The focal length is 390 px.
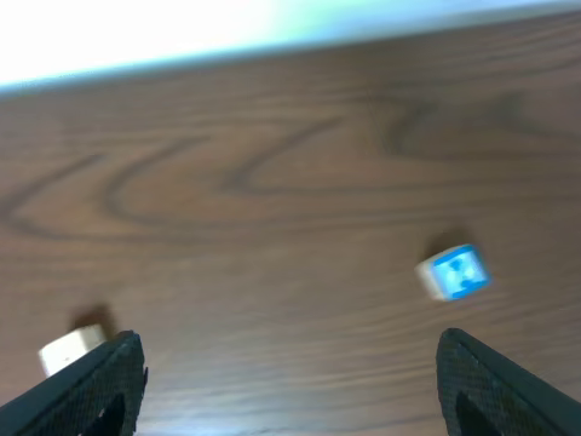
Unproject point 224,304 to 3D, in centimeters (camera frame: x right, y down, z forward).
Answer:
(-5.2, 6.8, 30.9)

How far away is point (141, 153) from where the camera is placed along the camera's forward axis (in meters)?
0.330

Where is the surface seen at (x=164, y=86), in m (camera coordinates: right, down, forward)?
(-0.110, -0.114, 0.338)

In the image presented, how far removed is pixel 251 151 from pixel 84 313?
0.188 meters

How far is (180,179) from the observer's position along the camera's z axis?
0.325 metres

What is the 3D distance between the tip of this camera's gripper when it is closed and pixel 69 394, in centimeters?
4.6

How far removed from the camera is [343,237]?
0.313 m

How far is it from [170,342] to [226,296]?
5.7 centimetres

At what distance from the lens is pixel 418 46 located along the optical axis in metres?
0.335

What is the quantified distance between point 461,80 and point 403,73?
4.8 centimetres

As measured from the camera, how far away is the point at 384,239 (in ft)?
1.022

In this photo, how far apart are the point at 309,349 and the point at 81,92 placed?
292 mm

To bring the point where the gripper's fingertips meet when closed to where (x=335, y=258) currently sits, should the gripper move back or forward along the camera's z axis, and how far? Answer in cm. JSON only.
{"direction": "forward", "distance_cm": 21.6}

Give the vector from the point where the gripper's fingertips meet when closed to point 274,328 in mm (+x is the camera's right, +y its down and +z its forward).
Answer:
(-11, 51, 210)

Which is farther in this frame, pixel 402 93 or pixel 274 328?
pixel 402 93

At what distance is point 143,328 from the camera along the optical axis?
1.013 feet

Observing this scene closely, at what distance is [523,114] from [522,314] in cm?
16.0

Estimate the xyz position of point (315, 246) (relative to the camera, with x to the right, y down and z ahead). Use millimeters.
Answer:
(20, 23, 313)

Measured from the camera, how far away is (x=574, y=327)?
29.6 centimetres

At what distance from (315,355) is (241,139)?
0.600 feet

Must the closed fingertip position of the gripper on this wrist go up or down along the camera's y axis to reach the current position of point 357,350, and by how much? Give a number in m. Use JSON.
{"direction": "down", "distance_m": 0.066}

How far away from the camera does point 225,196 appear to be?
0.322 metres

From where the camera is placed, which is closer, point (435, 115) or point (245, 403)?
point (245, 403)

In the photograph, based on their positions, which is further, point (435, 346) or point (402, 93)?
point (402, 93)

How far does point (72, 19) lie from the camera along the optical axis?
0.292m
